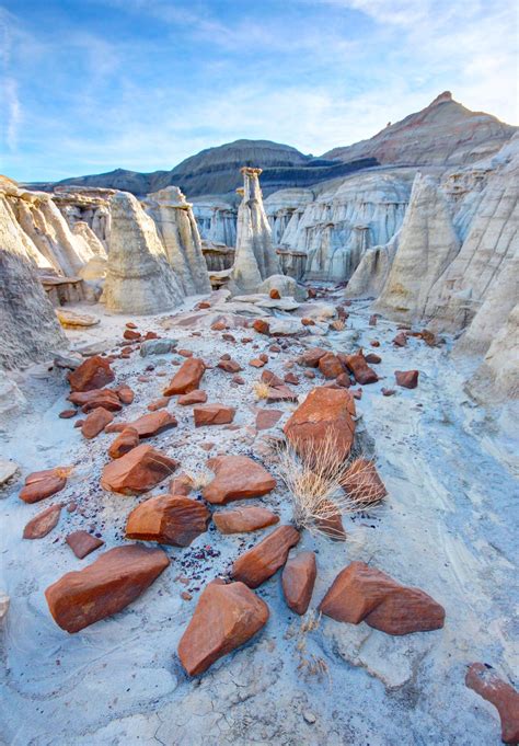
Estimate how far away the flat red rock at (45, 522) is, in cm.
253.5
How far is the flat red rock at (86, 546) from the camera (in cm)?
235.7
